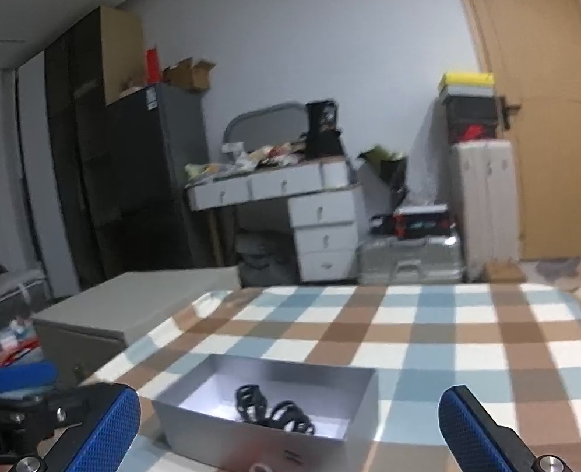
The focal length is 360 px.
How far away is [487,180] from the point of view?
1.50 m

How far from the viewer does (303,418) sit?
273mm

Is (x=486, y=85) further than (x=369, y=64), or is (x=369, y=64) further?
(x=369, y=64)

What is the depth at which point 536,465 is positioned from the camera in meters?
0.06

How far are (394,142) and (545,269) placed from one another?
3.927 feet

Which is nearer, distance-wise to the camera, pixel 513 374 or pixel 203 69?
pixel 513 374

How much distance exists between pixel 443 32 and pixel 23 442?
2.44m

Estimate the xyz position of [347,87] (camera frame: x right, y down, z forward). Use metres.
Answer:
(0.353, -0.941, 2.112)

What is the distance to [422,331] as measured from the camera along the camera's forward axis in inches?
18.37

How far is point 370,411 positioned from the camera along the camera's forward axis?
0.868 feet

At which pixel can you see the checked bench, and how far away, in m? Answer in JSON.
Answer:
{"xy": [457, 345], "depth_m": 0.409}

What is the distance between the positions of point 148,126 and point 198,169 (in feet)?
1.42

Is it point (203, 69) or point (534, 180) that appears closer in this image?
point (534, 180)

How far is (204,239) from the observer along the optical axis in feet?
7.50

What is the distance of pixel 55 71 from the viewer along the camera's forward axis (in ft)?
7.66

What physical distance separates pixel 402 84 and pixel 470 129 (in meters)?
0.60

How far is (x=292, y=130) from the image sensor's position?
7.261 feet

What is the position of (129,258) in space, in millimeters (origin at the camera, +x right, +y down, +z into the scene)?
(-1140, 135, 2372)
